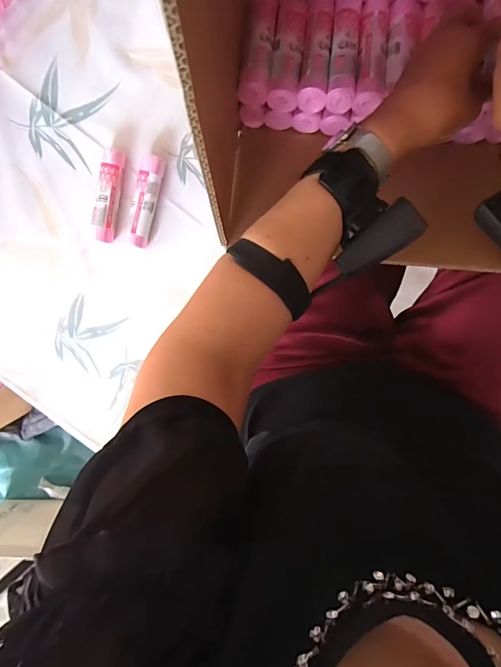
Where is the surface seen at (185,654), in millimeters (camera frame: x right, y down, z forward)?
(-25, 123, 150)

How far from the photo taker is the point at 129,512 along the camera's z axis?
0.572 feet

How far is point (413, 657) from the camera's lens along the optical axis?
0.161 metres

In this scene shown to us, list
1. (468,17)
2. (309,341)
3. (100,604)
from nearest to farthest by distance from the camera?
1. (100,604)
2. (468,17)
3. (309,341)

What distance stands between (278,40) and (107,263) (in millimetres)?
332

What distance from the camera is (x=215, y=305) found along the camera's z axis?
0.263 meters

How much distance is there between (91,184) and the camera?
52.4cm

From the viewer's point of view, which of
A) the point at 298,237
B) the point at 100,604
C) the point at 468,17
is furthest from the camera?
the point at 468,17

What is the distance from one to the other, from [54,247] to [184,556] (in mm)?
488

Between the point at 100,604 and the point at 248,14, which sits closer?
the point at 100,604

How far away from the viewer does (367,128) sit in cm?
28.5

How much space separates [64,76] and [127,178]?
6.09 inches

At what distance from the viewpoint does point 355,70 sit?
14.85 inches

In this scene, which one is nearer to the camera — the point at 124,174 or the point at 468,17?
the point at 468,17

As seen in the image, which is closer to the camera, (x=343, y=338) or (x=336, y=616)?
(x=336, y=616)

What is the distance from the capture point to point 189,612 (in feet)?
0.518

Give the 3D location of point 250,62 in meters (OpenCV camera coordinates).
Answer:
(0.000, -0.263, 0.378)

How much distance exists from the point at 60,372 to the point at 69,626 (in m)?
0.474

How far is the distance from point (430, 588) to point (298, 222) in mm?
221

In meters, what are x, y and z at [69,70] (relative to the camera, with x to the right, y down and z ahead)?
(-0.238, -0.345, 0.511)

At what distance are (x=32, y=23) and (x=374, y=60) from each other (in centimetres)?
43.7

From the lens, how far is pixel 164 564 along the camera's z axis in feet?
0.535

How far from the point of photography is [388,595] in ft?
0.539
